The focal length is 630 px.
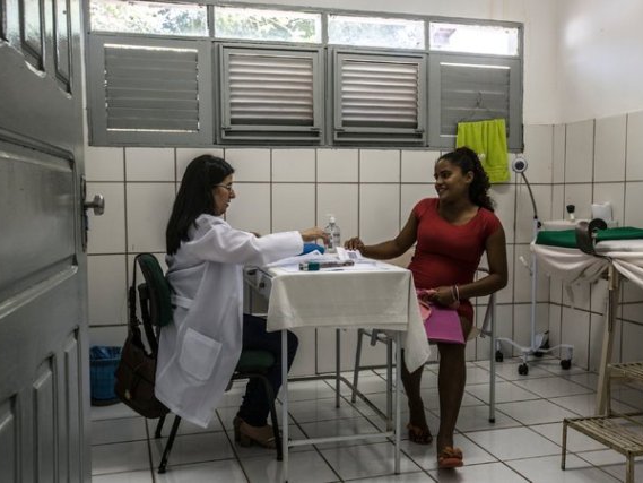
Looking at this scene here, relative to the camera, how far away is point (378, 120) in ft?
11.9

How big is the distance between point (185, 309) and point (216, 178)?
53cm

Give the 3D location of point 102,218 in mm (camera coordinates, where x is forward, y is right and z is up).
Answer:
(3267, -1123, 116)

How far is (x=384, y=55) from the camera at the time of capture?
3.59m

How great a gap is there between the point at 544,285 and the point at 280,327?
7.70ft

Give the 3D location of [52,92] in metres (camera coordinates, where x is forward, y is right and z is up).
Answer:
(1.11, -0.47, 0.26)

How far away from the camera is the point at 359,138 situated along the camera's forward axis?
11.8 ft

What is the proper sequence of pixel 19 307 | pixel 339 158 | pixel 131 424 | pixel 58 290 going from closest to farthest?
pixel 19 307, pixel 58 290, pixel 131 424, pixel 339 158

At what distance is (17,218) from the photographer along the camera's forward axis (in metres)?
0.90

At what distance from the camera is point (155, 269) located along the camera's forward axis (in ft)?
7.73

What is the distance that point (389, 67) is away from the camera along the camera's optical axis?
3.63 m

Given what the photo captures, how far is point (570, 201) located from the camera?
12.4 feet

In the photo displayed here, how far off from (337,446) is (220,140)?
5.55 feet

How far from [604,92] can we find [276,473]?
2.70 meters

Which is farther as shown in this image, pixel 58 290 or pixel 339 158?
pixel 339 158

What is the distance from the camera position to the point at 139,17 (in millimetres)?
3296

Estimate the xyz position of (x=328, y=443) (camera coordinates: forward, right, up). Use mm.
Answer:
(2674, 29, -852)

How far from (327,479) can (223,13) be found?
240 cm

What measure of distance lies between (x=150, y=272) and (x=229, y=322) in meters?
0.35

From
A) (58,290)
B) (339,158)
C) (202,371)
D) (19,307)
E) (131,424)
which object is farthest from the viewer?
(339,158)

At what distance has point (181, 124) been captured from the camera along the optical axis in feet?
11.0

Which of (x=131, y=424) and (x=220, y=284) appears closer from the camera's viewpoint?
(x=220, y=284)

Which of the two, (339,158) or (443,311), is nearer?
(443,311)
